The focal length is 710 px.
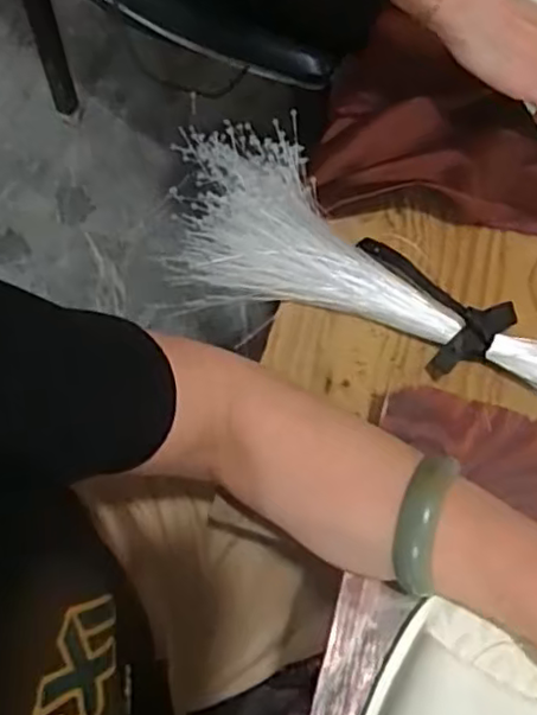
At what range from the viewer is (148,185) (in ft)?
4.024

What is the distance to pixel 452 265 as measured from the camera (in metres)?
0.507

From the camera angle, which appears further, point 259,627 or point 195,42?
point 195,42

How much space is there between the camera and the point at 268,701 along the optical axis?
585mm

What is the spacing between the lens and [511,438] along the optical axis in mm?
414

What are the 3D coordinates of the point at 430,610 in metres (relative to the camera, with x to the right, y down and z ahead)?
(0.083, 0.122, 0.378)

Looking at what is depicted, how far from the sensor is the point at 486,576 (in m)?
0.340

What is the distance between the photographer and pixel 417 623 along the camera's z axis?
376 mm

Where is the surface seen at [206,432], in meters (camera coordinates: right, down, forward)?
(-0.030, 0.034, 0.375)

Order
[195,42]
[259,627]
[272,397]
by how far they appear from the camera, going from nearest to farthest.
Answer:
[272,397], [259,627], [195,42]

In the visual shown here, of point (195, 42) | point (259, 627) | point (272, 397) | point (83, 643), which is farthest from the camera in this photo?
point (195, 42)

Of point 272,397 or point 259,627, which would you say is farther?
point 259,627

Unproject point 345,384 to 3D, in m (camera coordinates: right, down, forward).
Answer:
(0.053, 0.015, 0.481)

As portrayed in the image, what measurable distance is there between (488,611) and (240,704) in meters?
0.309

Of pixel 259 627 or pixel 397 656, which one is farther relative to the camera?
pixel 259 627

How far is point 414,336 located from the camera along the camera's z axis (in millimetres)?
485

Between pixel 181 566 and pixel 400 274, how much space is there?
0.265 metres

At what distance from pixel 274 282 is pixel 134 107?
0.877 m

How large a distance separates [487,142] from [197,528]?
0.366 meters

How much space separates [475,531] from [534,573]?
30mm

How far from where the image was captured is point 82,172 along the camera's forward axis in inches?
48.98

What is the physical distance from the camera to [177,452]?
382 millimetres
